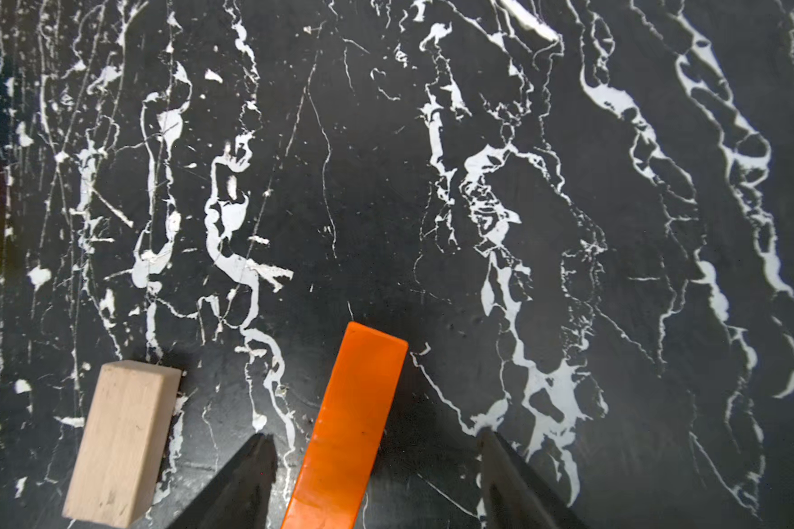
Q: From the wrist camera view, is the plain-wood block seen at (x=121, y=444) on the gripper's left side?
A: Yes.
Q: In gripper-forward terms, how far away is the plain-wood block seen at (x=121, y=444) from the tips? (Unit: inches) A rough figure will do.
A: 1
